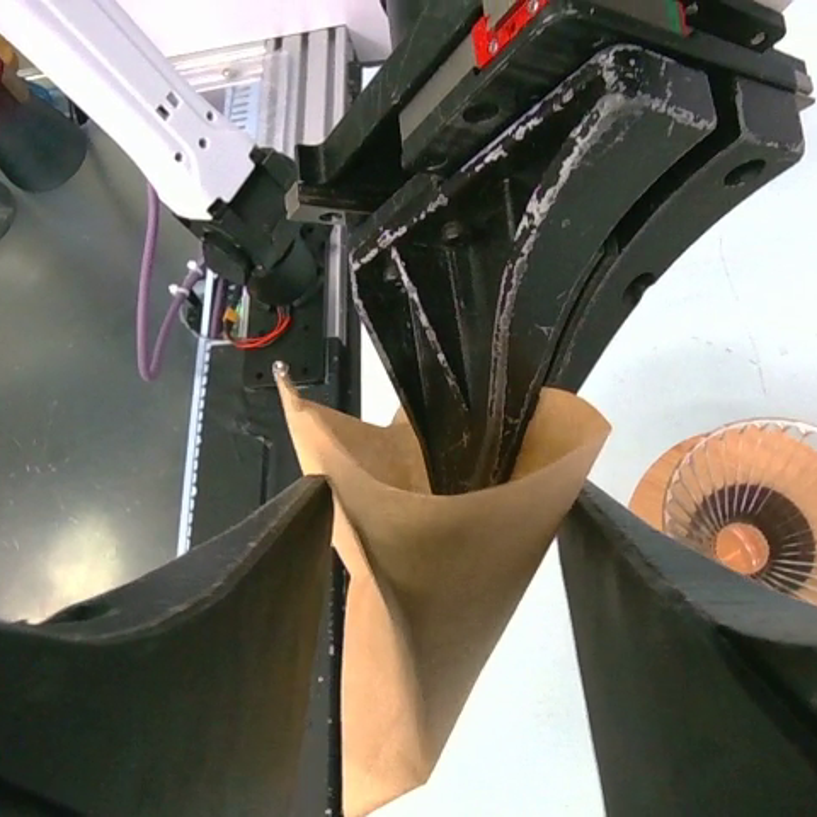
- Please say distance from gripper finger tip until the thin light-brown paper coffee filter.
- about 3.2 cm
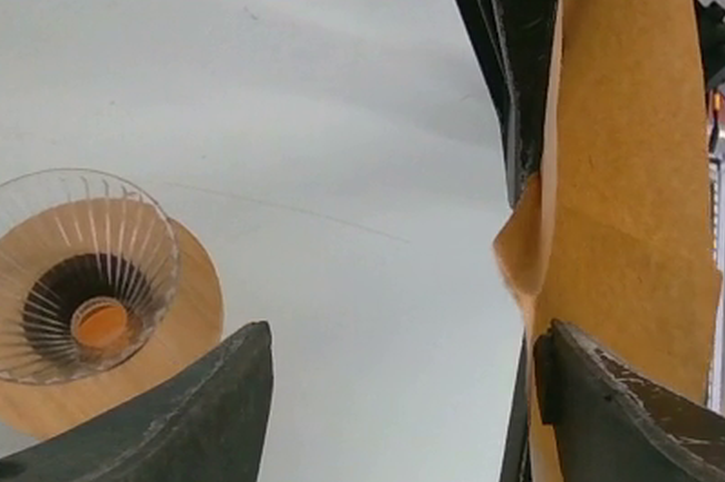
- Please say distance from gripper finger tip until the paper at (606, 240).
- about 4.5 cm
